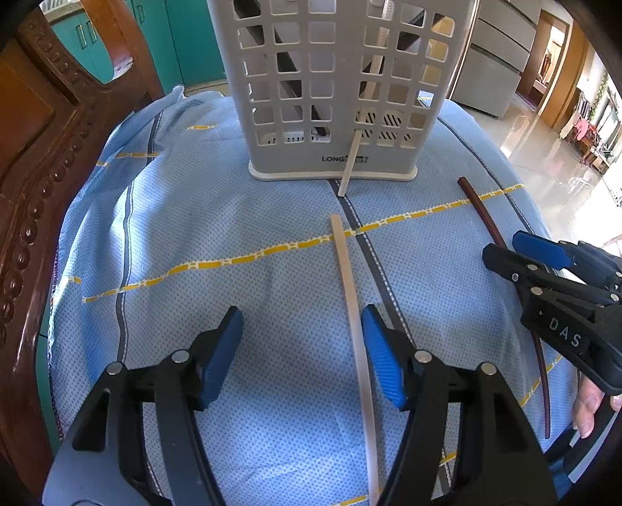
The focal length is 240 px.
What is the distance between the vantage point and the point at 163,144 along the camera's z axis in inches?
8.07

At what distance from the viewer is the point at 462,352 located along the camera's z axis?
0.374 feet

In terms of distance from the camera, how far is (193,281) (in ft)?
0.455

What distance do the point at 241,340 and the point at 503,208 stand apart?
0.255 meters

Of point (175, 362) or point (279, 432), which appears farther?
point (279, 432)

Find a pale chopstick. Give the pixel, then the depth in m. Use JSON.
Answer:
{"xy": [345, 265], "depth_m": 0.138}

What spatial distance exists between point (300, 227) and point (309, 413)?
114mm

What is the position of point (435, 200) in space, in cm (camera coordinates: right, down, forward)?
(11.0, -4.2, 17.0)

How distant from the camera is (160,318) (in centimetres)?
12.7

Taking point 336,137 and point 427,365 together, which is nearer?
point 427,365

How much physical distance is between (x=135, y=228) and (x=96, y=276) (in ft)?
0.173

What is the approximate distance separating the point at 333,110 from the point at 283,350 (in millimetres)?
144

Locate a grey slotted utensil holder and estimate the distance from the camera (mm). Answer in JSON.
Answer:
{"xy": [331, 97], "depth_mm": 121}

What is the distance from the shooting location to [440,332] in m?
0.121

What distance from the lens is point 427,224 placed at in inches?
6.28

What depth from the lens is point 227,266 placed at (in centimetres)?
14.4

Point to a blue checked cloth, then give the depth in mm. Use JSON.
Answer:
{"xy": [194, 214], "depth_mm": 162}

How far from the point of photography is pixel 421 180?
0.592 ft

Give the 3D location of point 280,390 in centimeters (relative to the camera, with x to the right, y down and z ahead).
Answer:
(-1.0, 7.2, 10.9)

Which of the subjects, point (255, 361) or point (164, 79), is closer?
point (255, 361)
